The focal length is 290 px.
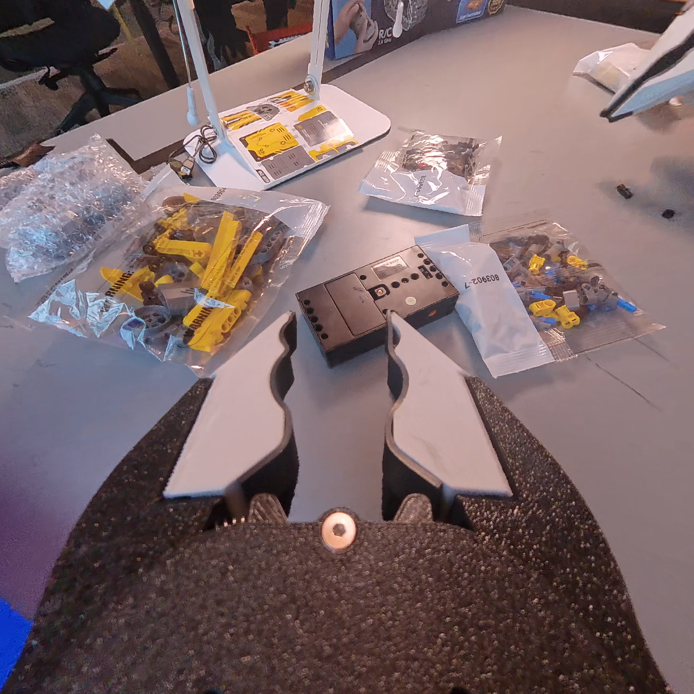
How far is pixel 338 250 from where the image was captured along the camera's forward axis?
26.5 cm

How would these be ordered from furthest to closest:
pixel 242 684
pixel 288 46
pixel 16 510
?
pixel 288 46
pixel 16 510
pixel 242 684

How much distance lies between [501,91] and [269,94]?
1.043 feet

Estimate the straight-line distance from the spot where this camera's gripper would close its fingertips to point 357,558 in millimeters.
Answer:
115

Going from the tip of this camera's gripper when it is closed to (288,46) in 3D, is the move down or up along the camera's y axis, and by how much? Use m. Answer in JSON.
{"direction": "up", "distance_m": 0.503}

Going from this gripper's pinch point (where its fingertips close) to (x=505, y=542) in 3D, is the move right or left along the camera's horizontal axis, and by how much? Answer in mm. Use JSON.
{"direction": "right", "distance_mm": 30}

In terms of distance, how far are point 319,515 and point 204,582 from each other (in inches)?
5.31

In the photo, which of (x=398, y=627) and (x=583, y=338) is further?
(x=583, y=338)

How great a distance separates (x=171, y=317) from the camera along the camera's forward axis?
21.3 cm

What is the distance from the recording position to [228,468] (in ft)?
0.218

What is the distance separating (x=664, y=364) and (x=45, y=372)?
17.49 inches

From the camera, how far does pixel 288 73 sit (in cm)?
45.1

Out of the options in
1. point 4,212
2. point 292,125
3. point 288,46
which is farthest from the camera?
point 288,46

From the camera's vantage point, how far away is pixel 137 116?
41.5 cm

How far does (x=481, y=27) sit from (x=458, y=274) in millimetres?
561

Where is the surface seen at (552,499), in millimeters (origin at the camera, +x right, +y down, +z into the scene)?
(43, 32, 61)

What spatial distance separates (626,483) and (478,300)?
13.4 cm

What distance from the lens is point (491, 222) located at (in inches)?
10.57

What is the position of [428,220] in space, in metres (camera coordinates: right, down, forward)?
(0.077, -0.121, 0.277)

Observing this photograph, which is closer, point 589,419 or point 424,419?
point 424,419

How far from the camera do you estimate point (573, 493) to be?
62 millimetres

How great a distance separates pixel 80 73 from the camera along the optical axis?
4.985ft

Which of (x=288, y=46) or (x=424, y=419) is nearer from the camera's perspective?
(x=424, y=419)

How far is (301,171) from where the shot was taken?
0.321 m

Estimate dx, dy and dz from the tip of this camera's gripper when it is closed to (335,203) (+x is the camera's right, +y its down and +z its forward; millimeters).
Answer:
(-12, -132, 144)

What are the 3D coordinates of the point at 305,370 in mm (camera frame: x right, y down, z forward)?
(-30, 17, 210)

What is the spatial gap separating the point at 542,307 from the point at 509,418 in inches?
6.59
